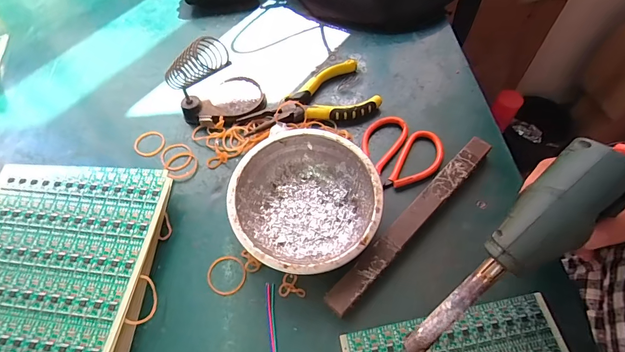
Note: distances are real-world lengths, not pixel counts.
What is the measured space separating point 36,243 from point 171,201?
4.37 inches

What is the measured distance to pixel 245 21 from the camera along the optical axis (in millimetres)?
473

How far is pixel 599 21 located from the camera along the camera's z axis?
88.9 cm

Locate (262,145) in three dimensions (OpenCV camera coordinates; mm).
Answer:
(-45, -27, 317)

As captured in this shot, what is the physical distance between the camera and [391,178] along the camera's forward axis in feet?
1.150

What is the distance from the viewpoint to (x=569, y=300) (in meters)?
0.279

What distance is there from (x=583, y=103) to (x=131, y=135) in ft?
3.937

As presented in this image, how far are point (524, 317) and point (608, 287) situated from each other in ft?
0.204

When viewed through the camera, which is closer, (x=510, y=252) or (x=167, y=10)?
(x=510, y=252)

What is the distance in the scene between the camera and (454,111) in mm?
385

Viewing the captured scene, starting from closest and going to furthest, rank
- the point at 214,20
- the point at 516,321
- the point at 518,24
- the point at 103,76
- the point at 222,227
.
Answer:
the point at 516,321
the point at 222,227
the point at 103,76
the point at 214,20
the point at 518,24

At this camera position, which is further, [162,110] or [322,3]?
[322,3]

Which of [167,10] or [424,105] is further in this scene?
[167,10]

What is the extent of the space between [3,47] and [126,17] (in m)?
0.160

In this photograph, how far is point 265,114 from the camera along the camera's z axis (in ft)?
1.249

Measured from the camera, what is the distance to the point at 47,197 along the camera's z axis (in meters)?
0.315

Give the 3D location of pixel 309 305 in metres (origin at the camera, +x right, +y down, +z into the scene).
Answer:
(-0.003, 0.107, 0.289)

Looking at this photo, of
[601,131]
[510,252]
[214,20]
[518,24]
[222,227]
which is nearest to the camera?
[510,252]

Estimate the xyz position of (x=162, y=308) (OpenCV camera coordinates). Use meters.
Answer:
(-0.126, 0.112, 0.293)

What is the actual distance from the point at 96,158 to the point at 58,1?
305 mm

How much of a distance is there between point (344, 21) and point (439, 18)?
0.422ft

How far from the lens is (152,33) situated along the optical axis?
1.553 ft

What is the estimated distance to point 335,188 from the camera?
0.336 m
